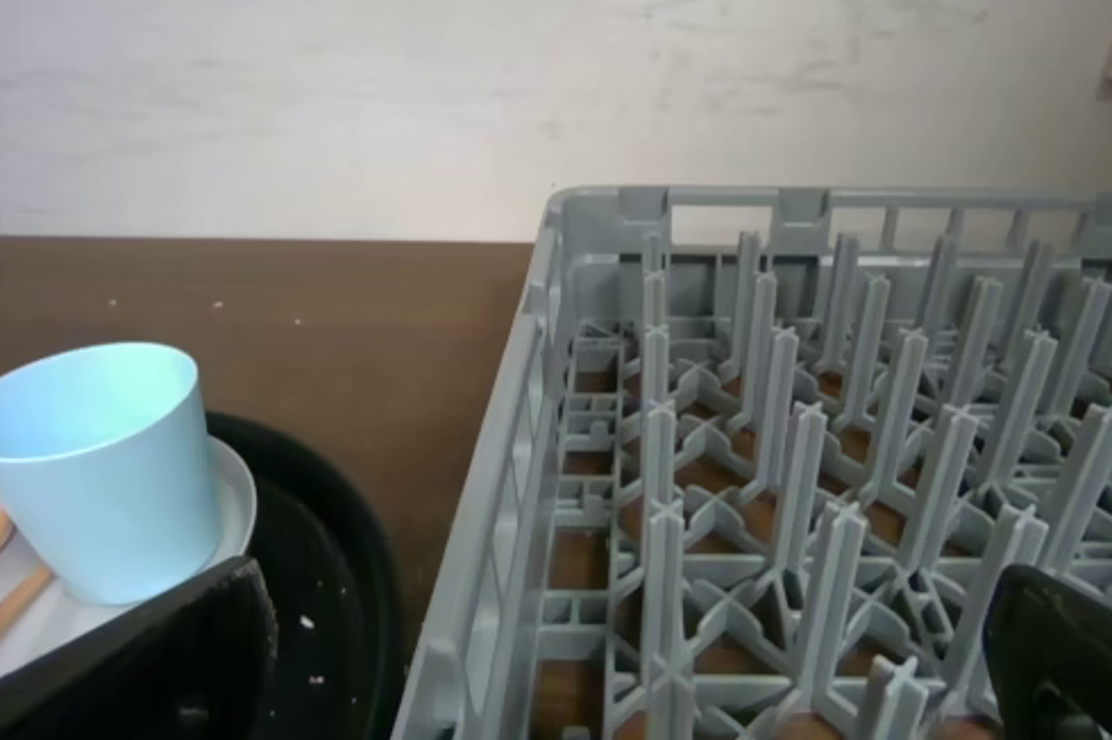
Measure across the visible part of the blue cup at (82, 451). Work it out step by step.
Actual size ≈ 10.1 cm
Endpoints: (66, 353), (108, 604)
Apparent size = sqrt((108 - 66)^2 + (604 - 353)^2) = 254 px
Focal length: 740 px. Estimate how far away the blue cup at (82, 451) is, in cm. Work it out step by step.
Distance = focal length * actual size / apparent size = 740 * 10.1 / 254 = 29.4 cm
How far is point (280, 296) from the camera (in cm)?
54.8
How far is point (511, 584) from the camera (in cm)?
22.8
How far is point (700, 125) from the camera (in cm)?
58.0
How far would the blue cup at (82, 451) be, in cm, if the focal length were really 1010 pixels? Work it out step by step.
Distance = focal length * actual size / apparent size = 1010 * 10.1 / 254 = 40.2 cm
